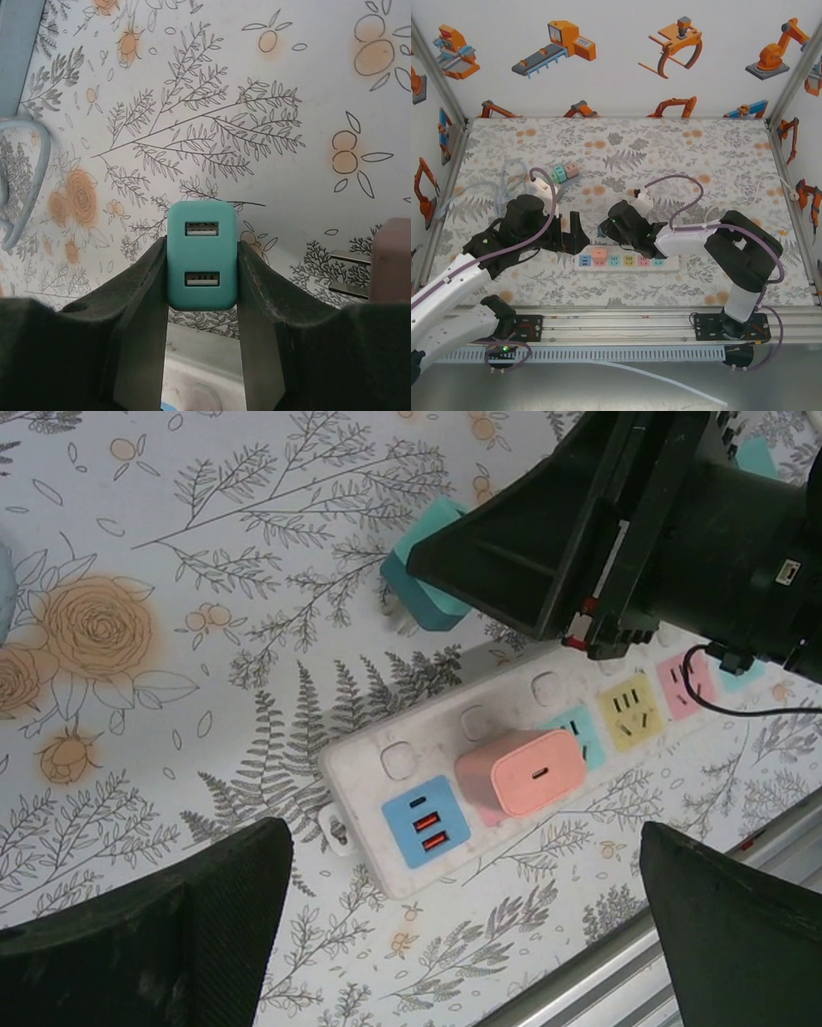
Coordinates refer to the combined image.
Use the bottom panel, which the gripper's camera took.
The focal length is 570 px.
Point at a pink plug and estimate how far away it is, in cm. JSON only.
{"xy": [525, 774], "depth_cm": 23.3}
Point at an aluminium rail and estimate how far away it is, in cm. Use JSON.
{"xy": [609, 992], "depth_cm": 34.0}
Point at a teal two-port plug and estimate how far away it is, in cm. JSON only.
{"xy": [424, 604], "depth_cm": 26.9}
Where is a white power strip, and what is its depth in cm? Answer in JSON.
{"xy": [436, 790], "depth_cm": 26.4}
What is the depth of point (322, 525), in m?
0.273
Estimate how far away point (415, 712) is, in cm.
26.1
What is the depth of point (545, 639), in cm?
21.2
